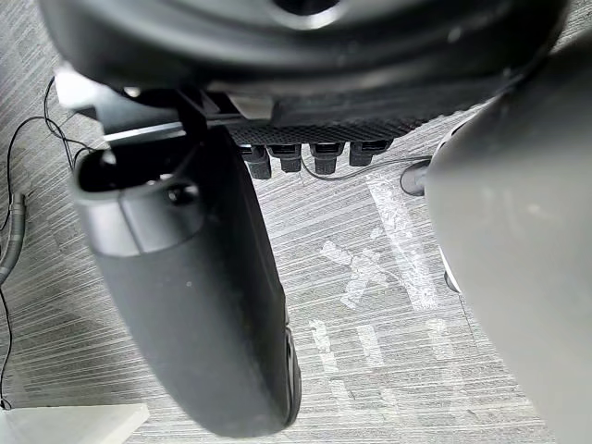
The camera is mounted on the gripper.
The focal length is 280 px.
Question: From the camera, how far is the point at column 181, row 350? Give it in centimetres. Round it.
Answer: Depth: 6 centimetres.

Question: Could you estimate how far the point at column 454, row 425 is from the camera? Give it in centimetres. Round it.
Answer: Maybe 70 centimetres.

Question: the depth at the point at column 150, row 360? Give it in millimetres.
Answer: Somewhere near 66 millimetres.

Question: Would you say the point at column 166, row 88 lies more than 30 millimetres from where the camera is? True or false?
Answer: true

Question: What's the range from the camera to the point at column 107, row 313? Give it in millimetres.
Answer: The point at column 107, row 313 sits about 1066 millimetres away.

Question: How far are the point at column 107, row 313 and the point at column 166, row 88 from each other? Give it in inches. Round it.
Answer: About 51 inches.

